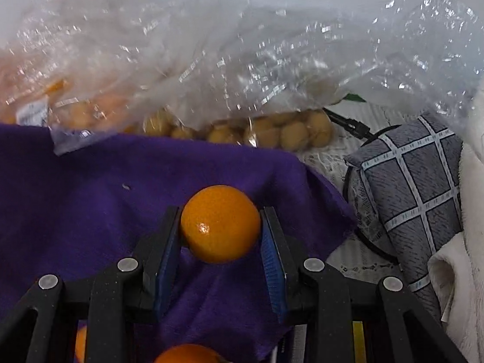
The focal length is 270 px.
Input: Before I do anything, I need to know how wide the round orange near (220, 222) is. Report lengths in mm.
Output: 32 millimetres
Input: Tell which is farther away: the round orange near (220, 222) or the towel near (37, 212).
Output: the towel
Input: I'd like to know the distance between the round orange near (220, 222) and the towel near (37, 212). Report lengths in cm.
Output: 16.8 centimetres
